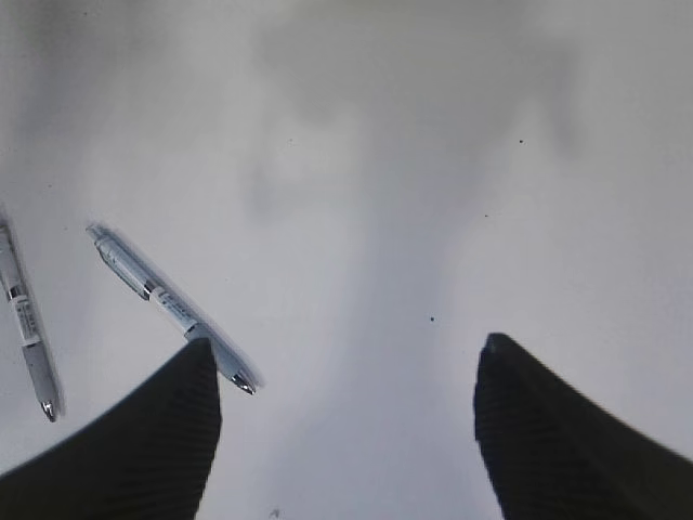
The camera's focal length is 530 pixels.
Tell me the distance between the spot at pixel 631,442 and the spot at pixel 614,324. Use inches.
8.7 in
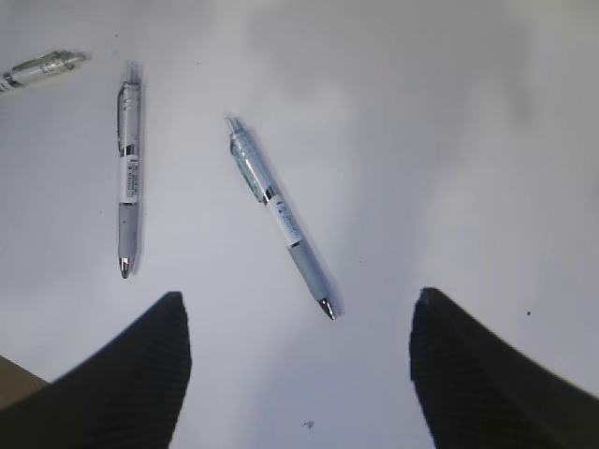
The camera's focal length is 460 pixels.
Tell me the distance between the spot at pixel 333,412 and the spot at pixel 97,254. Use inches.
8.1 in
